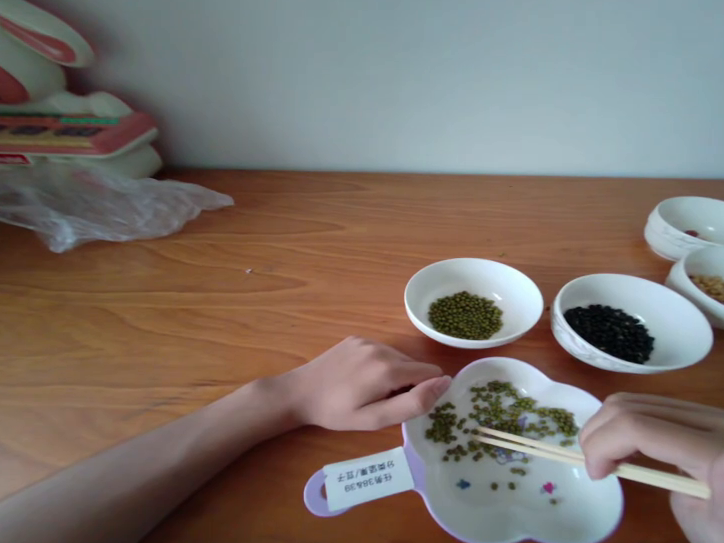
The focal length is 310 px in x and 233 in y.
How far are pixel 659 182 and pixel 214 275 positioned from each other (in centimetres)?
66.6

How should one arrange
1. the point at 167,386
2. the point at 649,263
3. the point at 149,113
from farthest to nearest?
the point at 149,113
the point at 649,263
the point at 167,386

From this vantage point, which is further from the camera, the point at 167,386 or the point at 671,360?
the point at 167,386

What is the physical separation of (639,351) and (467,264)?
0.600 ft

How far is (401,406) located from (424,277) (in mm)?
146

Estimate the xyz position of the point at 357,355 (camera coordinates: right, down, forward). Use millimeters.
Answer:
(-3, 80, 218)

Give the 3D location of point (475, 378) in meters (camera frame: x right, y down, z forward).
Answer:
(0.094, 0.118, 0.234)

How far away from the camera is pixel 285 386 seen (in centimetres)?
22.2

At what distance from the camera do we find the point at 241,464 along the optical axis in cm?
21.6

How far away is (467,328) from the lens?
0.894ft

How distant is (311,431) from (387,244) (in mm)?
279

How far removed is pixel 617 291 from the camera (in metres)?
0.255

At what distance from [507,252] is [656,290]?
0.534ft

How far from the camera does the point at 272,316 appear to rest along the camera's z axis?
327 millimetres

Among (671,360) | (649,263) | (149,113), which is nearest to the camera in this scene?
(671,360)

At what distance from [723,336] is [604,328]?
12.7 cm

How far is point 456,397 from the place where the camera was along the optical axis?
0.227 metres

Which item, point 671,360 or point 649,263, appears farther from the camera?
point 649,263

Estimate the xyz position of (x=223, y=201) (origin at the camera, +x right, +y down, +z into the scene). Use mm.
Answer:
(-178, -120, 482)

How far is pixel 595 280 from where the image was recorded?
259mm

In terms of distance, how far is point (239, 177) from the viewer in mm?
584

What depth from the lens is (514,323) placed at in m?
0.257

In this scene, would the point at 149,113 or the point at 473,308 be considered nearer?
the point at 473,308
